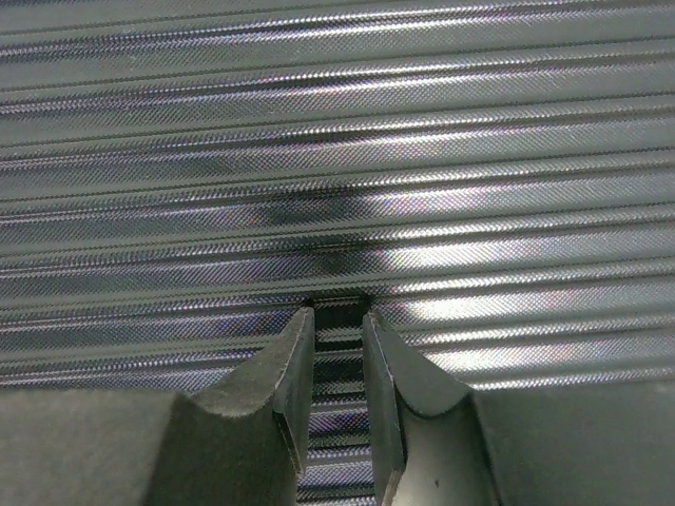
(1) How far does the camera sit from the spot at pixel (x=594, y=78)?
Solution: Approximately 0.147 m
(2) Q: distance between the spot at pixel (x=495, y=140) and the spot at pixel (x=73, y=207)?
Solution: Approximately 0.155 m
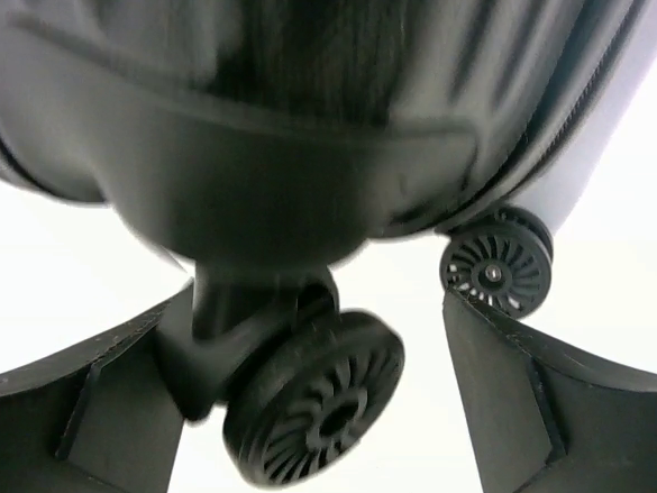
(3) How far does the camera sit from the spot at pixel (x=6, y=386)?
Solution: Approximately 0.074 m
(4) Q: distance between the spot at pixel (x=444, y=363) and the spot at pixel (x=629, y=419)?
Solution: Approximately 0.235 m
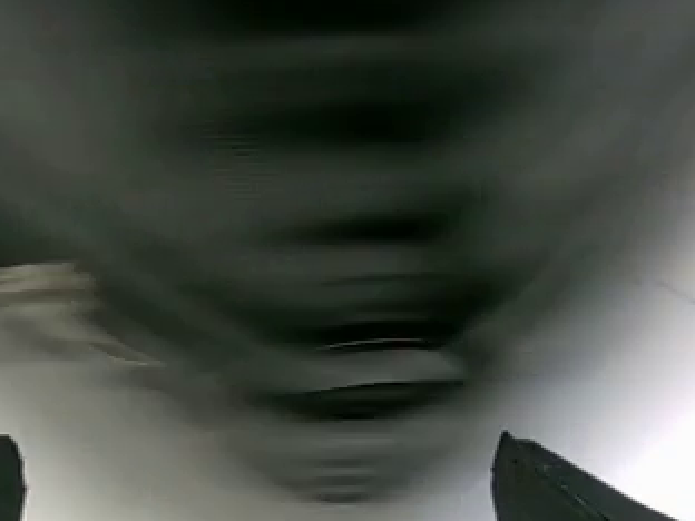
(5) How far does the camera sit from the spot at pixel (x=647, y=450)?
Solution: Approximately 0.250 m
(6) Q: distance between the spot at pixel (x=12, y=355) and the spot at pixel (x=580, y=332)?
Solution: Approximately 0.174 m
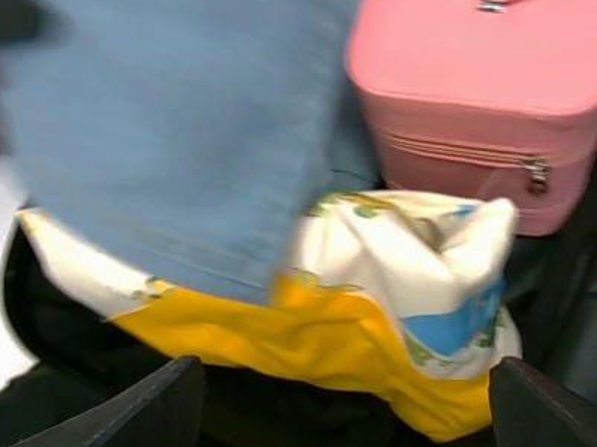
(7) How far does the camera sit from the spot at pixel (x=15, y=112)?
Solution: Approximately 0.292 m
(8) Q: distance between the spot at pixel (x=199, y=78) and the spot at pixel (x=60, y=175)?
Solution: Approximately 0.082 m
